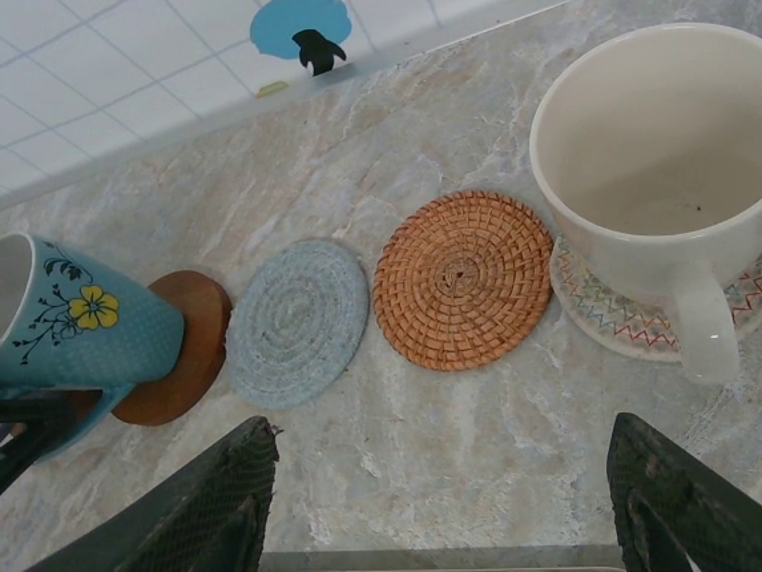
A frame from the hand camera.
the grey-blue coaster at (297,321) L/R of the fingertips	left
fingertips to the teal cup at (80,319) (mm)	258
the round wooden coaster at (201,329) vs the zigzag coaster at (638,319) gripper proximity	zigzag coaster
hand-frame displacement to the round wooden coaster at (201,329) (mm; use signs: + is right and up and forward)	(-159, -125, 219)
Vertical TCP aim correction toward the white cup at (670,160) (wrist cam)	up
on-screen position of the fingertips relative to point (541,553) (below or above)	above
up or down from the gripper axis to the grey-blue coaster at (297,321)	down
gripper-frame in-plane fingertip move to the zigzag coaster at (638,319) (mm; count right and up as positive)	(92, -59)
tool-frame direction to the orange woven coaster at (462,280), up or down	down
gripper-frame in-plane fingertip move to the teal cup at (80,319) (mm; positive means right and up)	(-189, -78)
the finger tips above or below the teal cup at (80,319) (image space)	below
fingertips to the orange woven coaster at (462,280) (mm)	195
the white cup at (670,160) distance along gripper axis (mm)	152
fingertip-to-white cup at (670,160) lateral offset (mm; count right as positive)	101
